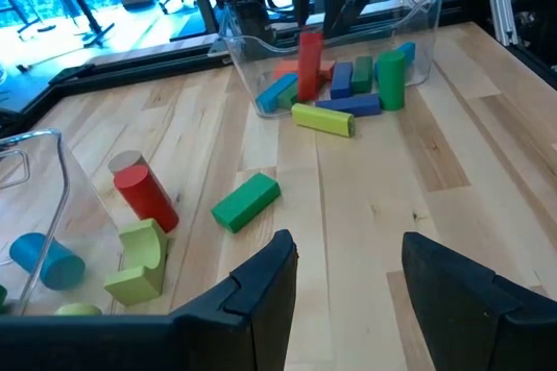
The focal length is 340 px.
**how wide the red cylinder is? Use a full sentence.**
The real width of the red cylinder is roughly 2.7 cm.

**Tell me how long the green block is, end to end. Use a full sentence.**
At its longest, the green block measures roughly 6.4 cm.

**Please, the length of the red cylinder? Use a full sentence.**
Measured along its longest side, the red cylinder is about 6.6 cm.

